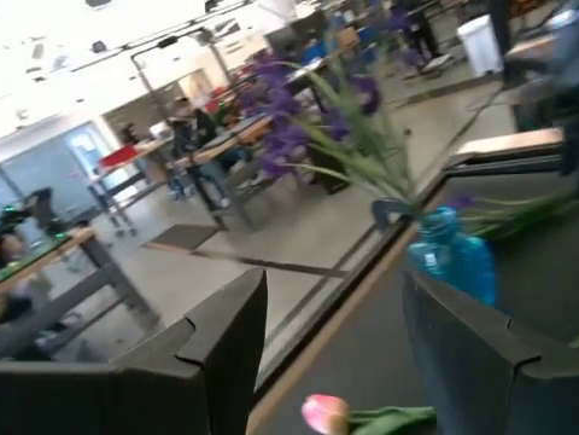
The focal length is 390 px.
Q: Dragging the blue vase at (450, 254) to the right in the image: toward the centre or away from the centre?
A: Away from the centre.
Q: When the gripper slides sideways to push the blue vase, which side of the gripper trails, right or left, from the camera's view?
A: Left.
